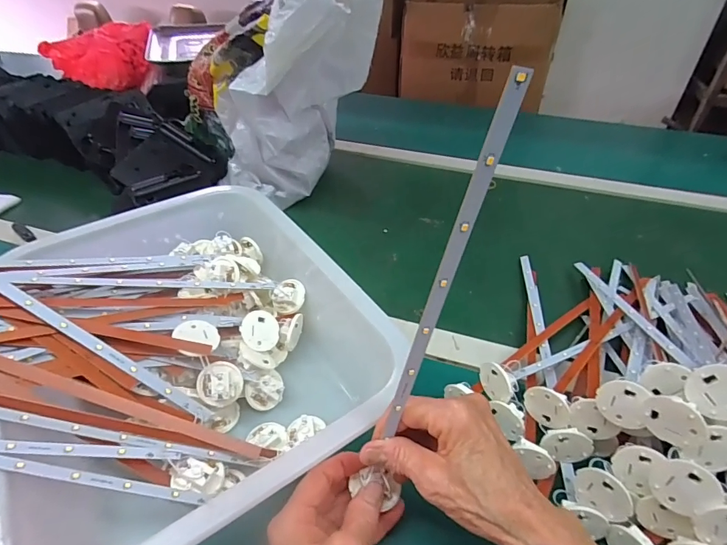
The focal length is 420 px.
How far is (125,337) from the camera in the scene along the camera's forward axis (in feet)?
1.167

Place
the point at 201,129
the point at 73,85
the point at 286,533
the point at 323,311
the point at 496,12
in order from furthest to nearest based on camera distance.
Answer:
the point at 496,12 → the point at 73,85 → the point at 201,129 → the point at 323,311 → the point at 286,533

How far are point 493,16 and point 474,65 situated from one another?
192 millimetres

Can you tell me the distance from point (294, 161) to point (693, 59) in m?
1.851

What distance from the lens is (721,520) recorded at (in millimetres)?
266

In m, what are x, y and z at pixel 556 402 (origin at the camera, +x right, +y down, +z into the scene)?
(0.159, 0.107, 0.345)

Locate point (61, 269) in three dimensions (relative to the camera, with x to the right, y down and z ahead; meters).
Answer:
(-0.277, -0.002, 0.384)

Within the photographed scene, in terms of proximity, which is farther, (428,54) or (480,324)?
(428,54)

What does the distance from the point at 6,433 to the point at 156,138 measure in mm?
495

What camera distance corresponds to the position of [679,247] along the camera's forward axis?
0.593 metres

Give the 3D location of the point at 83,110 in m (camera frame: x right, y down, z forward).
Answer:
(-0.503, -0.291, 0.755)

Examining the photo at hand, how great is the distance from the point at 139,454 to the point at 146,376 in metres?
0.065

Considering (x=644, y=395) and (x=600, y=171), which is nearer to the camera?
(x=644, y=395)

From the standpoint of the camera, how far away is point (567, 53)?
179.4 cm

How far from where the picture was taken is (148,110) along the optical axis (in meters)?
0.822

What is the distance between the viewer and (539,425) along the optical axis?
366 millimetres

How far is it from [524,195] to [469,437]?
562mm

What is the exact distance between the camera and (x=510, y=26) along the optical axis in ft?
5.547

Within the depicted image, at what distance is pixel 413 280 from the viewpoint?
54.6 cm

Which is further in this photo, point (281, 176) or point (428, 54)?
point (428, 54)

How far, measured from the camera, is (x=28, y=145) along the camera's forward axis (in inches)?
31.52

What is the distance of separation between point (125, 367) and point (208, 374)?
6.6 cm

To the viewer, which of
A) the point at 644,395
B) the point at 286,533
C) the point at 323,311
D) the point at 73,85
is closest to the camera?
the point at 286,533
